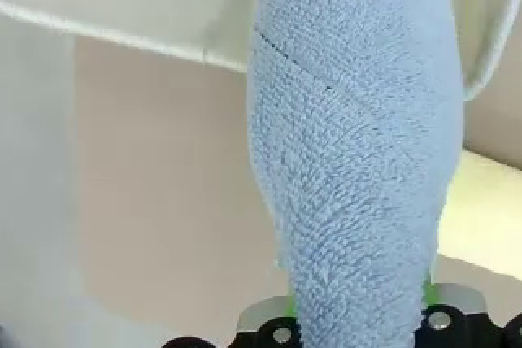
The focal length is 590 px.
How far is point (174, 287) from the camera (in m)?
0.582
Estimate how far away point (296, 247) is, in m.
0.119
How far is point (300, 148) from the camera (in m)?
0.130
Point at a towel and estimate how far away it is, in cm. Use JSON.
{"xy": [348, 106], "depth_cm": 13.1}
